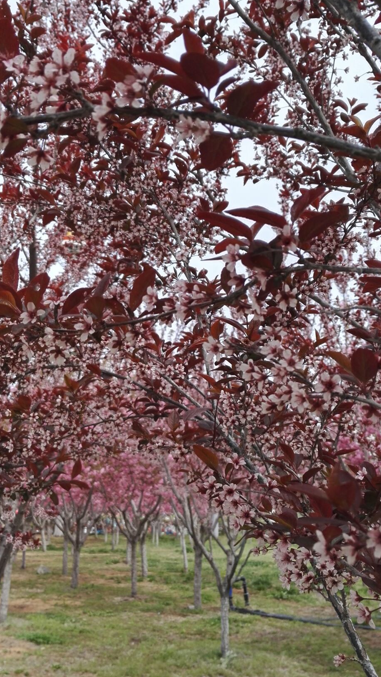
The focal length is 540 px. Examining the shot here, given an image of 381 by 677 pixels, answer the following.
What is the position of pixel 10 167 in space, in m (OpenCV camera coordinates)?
(-0.95, -0.91, 2.85)

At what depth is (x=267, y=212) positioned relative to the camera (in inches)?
37.9

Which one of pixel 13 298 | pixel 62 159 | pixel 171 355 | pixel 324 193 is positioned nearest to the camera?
pixel 324 193

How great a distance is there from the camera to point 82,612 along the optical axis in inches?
391

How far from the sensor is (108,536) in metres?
29.6

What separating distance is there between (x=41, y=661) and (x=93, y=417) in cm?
507

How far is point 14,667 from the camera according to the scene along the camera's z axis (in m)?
6.72

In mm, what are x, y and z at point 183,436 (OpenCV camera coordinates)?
(-25, 350, 1916)

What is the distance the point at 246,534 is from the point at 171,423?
0.49 meters

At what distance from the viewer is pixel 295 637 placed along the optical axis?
8072mm

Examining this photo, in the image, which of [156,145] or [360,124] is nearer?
[360,124]

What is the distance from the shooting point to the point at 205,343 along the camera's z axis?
1.31 m

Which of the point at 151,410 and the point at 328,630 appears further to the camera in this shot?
the point at 328,630

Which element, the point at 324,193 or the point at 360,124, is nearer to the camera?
the point at 324,193

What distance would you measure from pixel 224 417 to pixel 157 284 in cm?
79

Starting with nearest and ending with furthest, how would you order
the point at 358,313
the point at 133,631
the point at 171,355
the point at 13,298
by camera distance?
the point at 13,298 → the point at 171,355 → the point at 358,313 → the point at 133,631

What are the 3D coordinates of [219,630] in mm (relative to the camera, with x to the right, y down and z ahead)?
(454, 4649, 8509)

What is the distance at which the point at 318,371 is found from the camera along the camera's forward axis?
1.96m

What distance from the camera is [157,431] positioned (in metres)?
2.25

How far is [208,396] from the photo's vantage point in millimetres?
1738

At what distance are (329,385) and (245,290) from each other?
282 mm

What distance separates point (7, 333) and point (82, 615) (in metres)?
9.60

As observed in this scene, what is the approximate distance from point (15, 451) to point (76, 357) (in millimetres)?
1584
